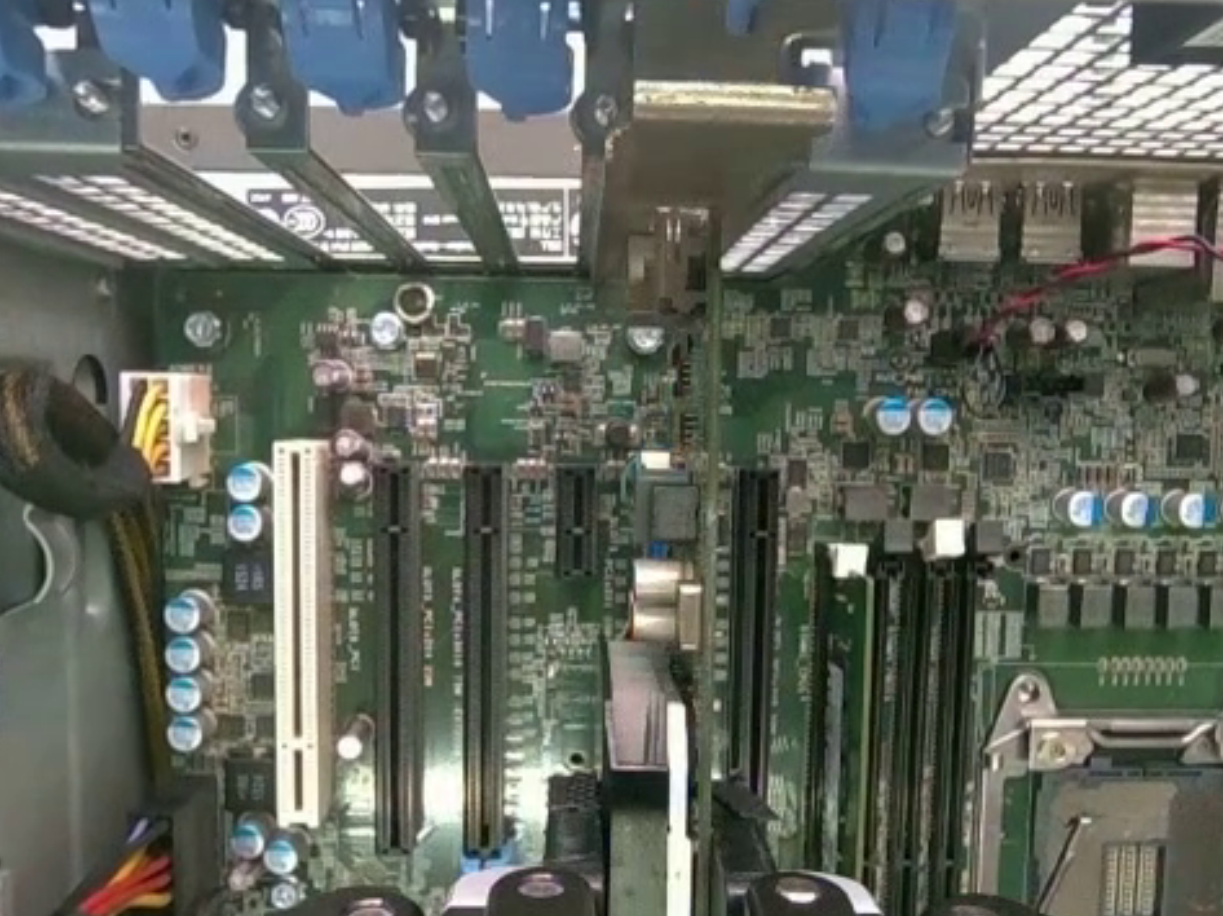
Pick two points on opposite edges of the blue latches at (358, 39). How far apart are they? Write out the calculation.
Physical span ≈ 1.2 cm
Endpoints: (290, 51), (400, 33)
Apparent span = √((400 - 290)² + (51 - 33)²) = 111 px
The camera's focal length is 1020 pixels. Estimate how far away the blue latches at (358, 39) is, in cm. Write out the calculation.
Distance = focal length × physical span / apparent span = 1020 × 1.2 / 111 = 11.0 cm
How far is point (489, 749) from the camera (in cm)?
23.8
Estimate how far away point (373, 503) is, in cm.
23.1
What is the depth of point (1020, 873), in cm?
24.4
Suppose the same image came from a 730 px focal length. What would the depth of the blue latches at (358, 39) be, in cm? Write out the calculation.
Distance = focal length × physical span / apparent span = 730 × 1.2 / 111 = 7.9 cm
